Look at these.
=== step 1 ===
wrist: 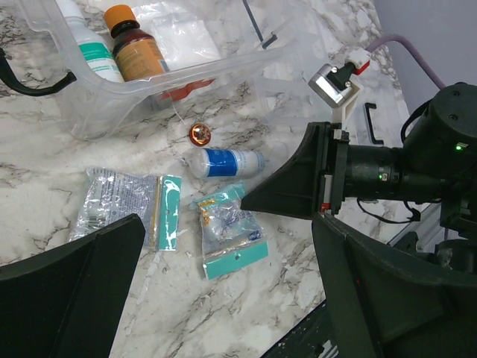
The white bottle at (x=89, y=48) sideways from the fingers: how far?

left by 0.119 m

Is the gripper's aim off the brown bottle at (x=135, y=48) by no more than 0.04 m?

no

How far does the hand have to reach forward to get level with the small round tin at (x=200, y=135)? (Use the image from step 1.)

~0.177 m

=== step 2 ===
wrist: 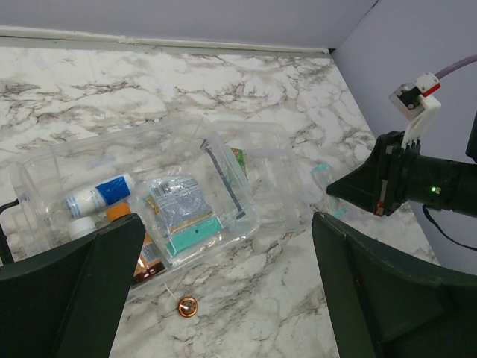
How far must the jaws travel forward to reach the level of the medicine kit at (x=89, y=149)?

~0.220 m

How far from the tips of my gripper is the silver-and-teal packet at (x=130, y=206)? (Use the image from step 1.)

~0.160 m

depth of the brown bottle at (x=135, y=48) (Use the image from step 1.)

~0.270 m

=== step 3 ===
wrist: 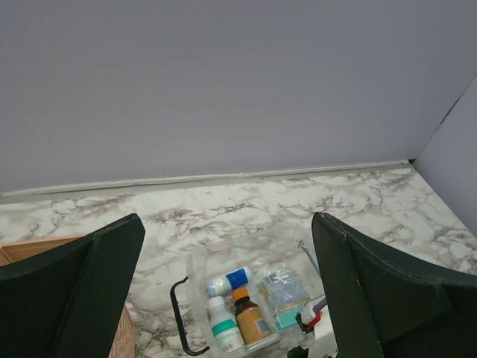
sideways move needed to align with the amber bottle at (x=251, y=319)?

right by 0.024 m

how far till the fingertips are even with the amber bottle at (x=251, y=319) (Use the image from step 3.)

~0.050 m

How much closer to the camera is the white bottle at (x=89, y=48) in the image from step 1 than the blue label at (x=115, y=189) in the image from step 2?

0.129 m

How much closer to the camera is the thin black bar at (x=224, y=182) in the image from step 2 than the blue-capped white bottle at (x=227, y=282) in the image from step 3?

0.118 m

